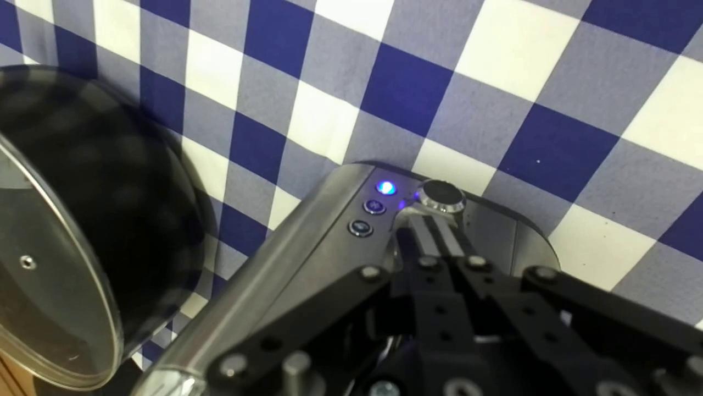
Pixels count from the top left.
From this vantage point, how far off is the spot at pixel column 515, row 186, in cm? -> 22.9 centimetres
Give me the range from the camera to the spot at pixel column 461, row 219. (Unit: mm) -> 189 millimetres
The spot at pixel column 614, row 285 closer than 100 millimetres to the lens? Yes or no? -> no
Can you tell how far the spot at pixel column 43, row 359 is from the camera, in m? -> 0.344 metres
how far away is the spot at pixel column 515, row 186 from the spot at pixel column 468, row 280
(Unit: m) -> 0.126 metres
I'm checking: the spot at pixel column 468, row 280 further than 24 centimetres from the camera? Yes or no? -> no
